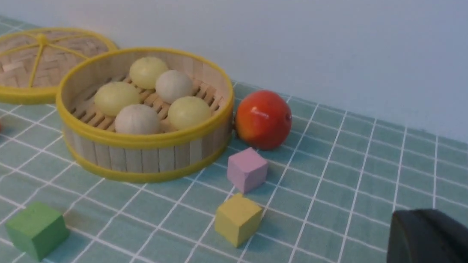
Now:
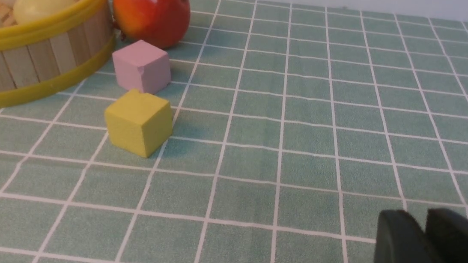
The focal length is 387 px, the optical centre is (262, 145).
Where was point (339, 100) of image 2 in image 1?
hidden
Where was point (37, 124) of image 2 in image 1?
[167, 201]
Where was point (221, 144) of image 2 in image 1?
[292, 247]
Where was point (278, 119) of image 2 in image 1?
[342, 234]
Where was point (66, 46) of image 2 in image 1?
[197, 147]
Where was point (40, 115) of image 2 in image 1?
[170, 194]
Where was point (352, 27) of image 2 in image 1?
[425, 152]
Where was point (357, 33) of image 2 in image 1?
[429, 159]
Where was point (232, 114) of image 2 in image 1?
[306, 221]
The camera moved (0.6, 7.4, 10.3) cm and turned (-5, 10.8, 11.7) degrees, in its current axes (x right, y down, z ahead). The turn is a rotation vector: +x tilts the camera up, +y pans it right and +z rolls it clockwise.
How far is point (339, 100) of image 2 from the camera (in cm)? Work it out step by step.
In image 1: hidden, so can't triangulate
Depth ~ 38.2 cm
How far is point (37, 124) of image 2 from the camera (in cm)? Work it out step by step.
In image 1: (167, 201)
Lens distortion: small
Without the rotation = (167, 201) rotated by (5, -10.8, -11.7) degrees = (98, 196)
Disparity in y = 196 - 124 = 72 px
Pixels from centre = 196 - 145 = 51 px
Depth = (focal length * move down - pixels from centre * move ahead) / disparity = (387 * 7.4 - 51 * 10.3) / 72 = (2863.8 - 525.3) / 72 = 2338.5 / 72 = 32.5 cm
